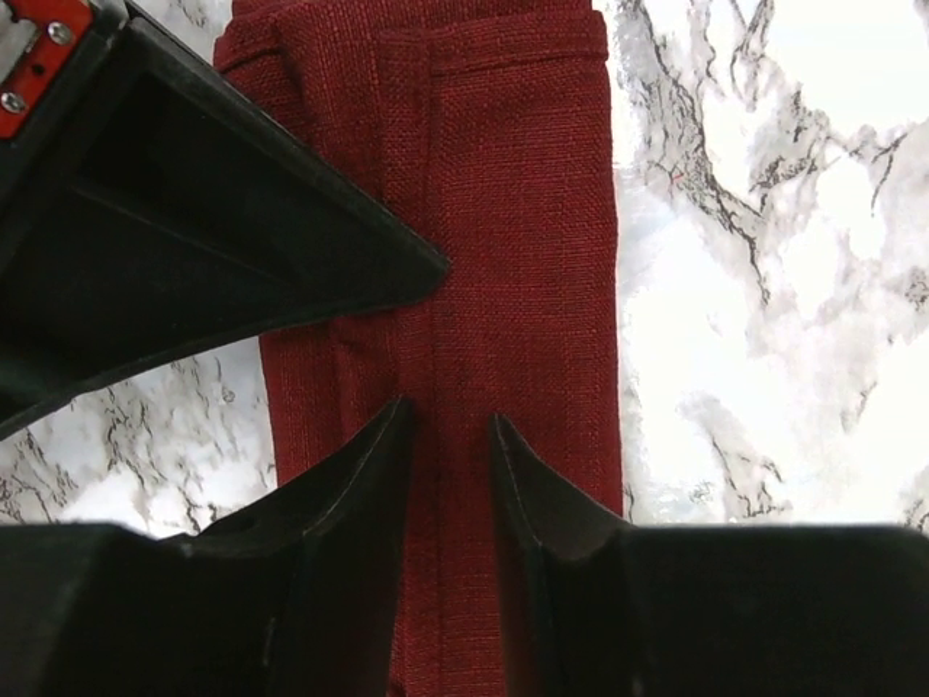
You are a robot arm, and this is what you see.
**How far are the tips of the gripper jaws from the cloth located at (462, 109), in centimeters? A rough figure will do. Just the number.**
8

